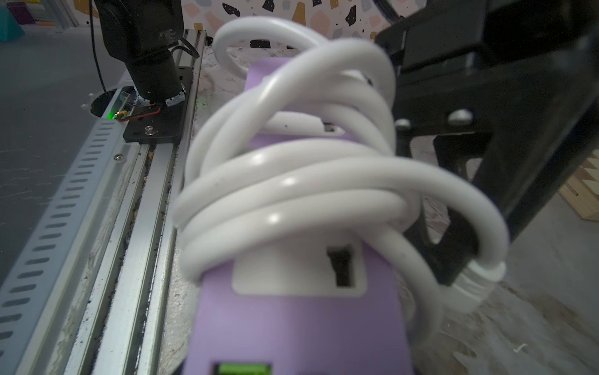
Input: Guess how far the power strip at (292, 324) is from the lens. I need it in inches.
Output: 1.9 in
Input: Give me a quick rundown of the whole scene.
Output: A purple and white power strip with its thick white cord wrapped around it fills the middle of the view, with a black gripper part on the right. On the left, a black robot part sits on a metal rail next to a perforated grey strip. Behind it all is a light surface and a backdrop with colorful chip shapes.
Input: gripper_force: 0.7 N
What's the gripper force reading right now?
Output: The gripper force reads 0.7 N.
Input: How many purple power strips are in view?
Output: There is one purple power strip.
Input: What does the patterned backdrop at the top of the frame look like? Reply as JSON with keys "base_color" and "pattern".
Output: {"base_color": "white", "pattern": "terrazzo-like multicolored chips"}
